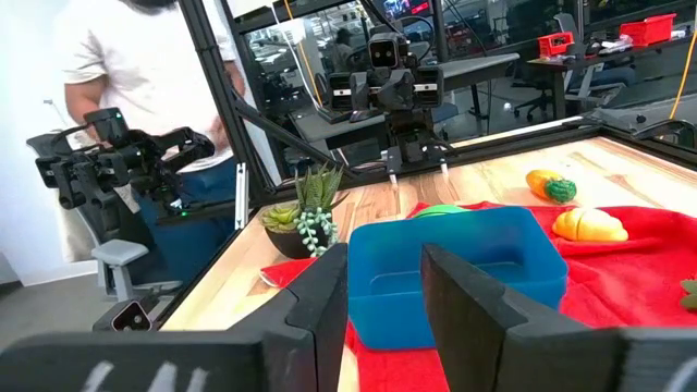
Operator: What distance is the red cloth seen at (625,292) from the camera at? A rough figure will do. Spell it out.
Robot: Thirty-one centimetres.
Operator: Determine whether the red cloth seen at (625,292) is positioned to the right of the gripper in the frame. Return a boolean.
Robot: True
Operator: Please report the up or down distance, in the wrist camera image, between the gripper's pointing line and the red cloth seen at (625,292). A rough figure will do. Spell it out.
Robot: Thirteen centimetres down.
